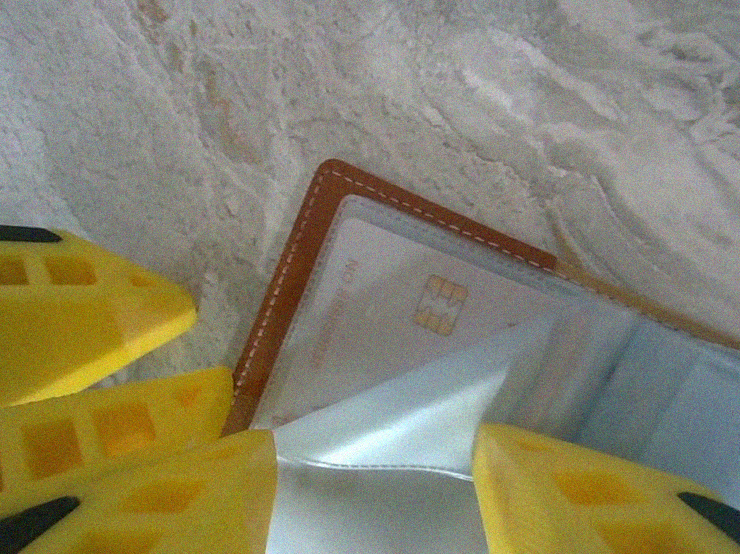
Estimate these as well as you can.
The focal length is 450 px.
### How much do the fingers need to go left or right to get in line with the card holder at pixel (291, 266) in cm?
2.0 left

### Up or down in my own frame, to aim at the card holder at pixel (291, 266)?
up

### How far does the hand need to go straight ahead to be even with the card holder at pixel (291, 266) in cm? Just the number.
3.1

